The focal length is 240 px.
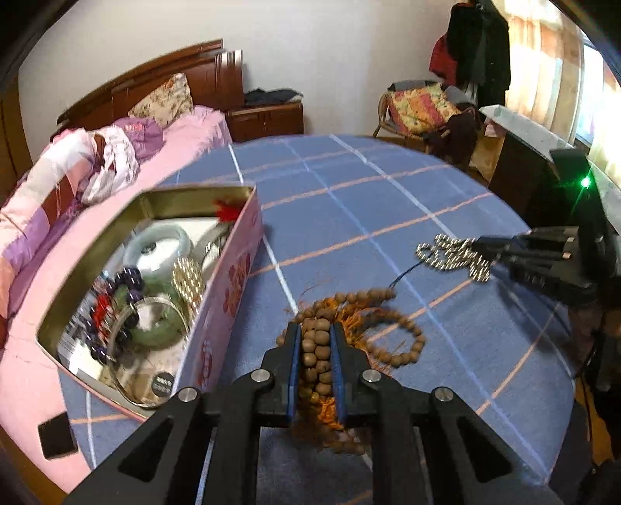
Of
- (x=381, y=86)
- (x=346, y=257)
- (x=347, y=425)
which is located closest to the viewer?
(x=347, y=425)

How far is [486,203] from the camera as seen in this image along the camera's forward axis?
26.8 centimetres

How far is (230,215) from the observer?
223mm

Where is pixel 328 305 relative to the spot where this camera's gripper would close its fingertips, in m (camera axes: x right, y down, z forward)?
(0.010, -0.012, 0.015)

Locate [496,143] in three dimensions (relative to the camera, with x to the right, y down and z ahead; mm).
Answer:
(1632, -1114, 1433)

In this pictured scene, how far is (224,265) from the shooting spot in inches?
5.56

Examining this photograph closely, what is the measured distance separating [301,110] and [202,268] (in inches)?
63.25

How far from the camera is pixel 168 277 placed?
180 mm

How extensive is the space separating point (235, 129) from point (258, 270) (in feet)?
5.30

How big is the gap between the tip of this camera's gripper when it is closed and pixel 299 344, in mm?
27

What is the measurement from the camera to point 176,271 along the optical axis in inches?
6.79

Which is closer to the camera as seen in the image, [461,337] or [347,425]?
[347,425]

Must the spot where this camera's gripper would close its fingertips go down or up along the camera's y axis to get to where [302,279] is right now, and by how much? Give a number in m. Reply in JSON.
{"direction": "up", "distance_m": 0.026}

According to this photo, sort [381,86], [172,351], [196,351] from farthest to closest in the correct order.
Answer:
[381,86]
[172,351]
[196,351]

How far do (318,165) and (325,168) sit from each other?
0.046ft

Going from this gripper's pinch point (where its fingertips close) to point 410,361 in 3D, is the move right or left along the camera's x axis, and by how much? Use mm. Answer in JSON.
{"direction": "right", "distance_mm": 65}

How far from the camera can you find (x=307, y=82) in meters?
1.53

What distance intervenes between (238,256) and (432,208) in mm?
227

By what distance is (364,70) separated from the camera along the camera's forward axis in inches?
58.40

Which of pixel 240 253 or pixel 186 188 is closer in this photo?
pixel 240 253

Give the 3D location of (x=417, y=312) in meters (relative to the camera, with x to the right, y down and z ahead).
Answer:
(0.079, 0.034, 0.168)

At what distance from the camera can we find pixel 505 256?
154 mm

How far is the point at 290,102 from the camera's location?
4.596 feet

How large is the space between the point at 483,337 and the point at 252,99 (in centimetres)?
189.4

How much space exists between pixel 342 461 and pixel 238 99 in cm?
189.3

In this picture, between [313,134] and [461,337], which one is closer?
[461,337]

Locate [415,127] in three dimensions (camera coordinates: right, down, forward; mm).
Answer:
(593, -809, 1115)
